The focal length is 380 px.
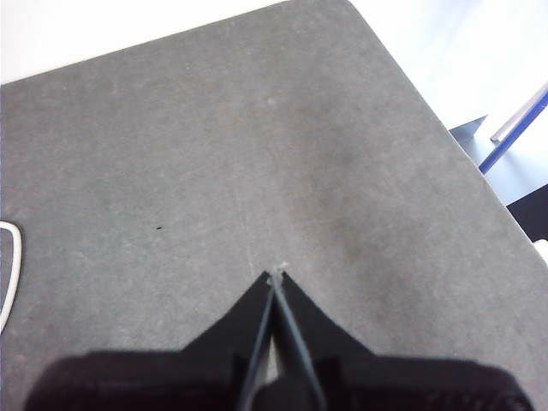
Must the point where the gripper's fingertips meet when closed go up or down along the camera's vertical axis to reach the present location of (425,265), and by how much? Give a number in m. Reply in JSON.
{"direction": "down", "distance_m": 0.039}

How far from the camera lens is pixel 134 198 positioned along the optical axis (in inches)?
17.31

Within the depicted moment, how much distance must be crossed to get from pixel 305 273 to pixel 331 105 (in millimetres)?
225

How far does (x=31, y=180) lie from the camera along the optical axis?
446mm

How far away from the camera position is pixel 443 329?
38.6 centimetres

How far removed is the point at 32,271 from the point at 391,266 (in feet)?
1.231

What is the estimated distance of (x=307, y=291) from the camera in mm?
399

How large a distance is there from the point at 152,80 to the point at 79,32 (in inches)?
4.04

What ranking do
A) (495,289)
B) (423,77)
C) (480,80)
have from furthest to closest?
(480,80), (423,77), (495,289)

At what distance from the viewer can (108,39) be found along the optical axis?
513mm

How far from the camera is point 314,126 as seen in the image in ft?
1.595

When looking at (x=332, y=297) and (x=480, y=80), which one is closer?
(x=332, y=297)

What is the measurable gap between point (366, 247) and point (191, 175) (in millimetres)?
217

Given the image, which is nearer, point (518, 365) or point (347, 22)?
point (518, 365)

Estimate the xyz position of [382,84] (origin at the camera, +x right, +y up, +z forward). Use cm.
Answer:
(13.5, 16.0, 51.6)

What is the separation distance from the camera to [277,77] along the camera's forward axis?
20.42 inches

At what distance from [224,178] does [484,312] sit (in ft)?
1.022

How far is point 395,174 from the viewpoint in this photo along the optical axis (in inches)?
18.08

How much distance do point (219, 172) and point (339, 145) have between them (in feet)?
0.492

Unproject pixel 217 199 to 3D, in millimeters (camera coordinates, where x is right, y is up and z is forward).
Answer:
(-73, 6, 441)

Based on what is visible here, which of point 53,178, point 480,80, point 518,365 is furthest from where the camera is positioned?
point 480,80

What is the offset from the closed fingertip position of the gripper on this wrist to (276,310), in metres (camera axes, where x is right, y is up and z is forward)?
(-0.001, -0.005, -0.023)

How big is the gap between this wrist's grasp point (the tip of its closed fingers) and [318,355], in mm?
57

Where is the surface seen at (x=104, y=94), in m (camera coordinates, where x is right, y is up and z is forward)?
(-0.228, 0.142, 0.500)

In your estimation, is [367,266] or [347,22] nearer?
[367,266]

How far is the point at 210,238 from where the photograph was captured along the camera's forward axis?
1.382 ft

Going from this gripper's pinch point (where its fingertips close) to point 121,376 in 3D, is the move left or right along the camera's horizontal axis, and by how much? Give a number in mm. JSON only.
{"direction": "left", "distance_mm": 22}
